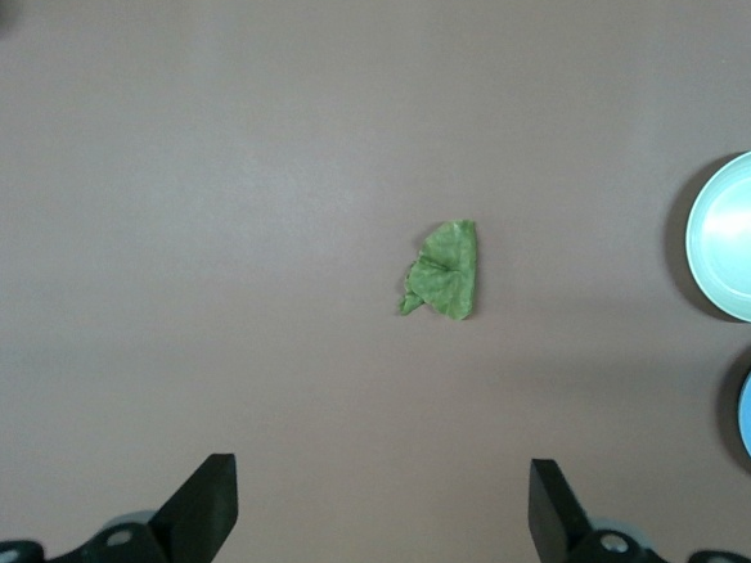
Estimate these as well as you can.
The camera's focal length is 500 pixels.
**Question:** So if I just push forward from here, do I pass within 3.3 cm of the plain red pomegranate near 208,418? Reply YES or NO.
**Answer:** Not in frame

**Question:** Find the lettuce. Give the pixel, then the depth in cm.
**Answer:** 443,273, 57.3 cm

